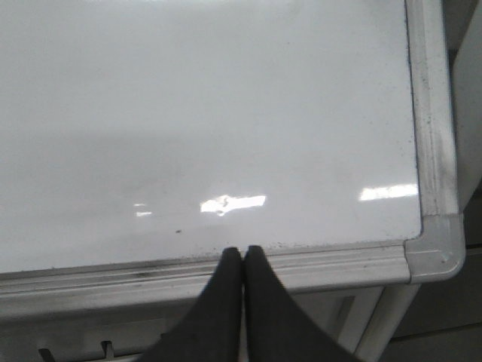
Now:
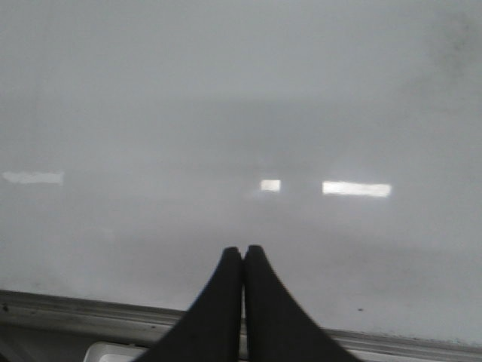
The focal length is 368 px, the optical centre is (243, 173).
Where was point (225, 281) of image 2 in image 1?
on the gripper
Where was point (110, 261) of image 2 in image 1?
out of view
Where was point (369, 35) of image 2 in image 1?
out of view
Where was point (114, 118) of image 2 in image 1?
out of view
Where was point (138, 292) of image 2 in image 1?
out of view
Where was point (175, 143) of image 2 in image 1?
out of view
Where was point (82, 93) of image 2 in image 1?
out of view
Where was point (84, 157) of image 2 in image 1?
out of view
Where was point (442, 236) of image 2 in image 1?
[262, 152]
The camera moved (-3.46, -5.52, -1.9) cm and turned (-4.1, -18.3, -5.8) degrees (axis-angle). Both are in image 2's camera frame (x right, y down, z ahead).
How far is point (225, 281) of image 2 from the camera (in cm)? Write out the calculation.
Match in image 1: it moves with the camera, so can't triangulate
Depth by eye: about 8.9 cm
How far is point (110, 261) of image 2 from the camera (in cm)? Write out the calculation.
Match in image 1: out of view, so can't triangulate
Depth by eye: about 23.0 cm
